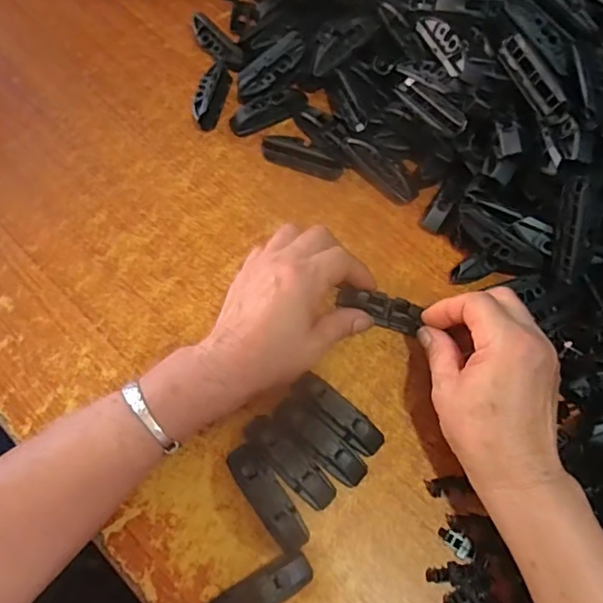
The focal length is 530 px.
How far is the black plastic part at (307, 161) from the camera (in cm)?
45.0
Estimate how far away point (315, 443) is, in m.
0.353
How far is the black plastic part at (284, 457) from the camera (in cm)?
35.7
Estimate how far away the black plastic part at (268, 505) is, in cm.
34.9
